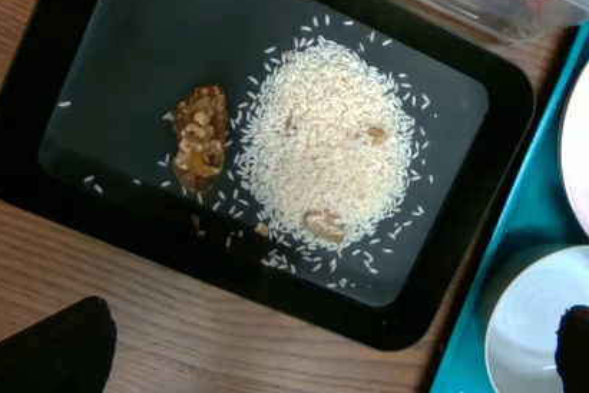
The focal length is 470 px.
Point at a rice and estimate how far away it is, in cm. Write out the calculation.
Position in the image: (313, 164)
Opposite edges: (273, 230), (381, 73)
Apparent span = sqrt((381 - 273)^2 + (230 - 73)^2) = 191 px
Real span ≈ 12.1 cm
Distance = focal length * real span / apparent span = 470 * 12.1 / 191 = 29.8 cm
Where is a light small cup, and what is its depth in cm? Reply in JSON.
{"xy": [555, 278], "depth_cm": 31.6}
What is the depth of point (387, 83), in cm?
29.4
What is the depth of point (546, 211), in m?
0.32
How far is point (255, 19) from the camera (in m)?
0.28
